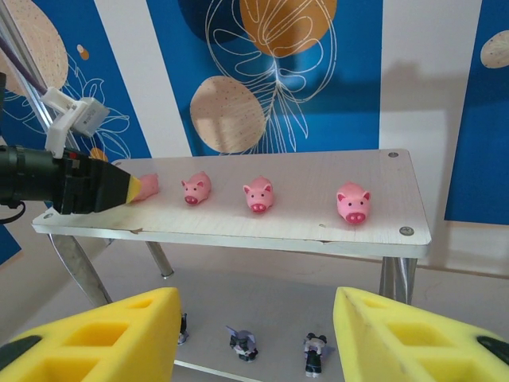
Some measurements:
Prompt: Which has less clearance from the photo's top edge, the dark figurine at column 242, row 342 or the pink pig toy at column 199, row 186?
(1) the pink pig toy (2) the dark figurine
Response: (1)

Prompt: If a printer prints this photo starting from its top edge, which of the dark figurine or the pink pig toy gets printed first?
(1) the dark figurine (2) the pink pig toy
Response: (2)

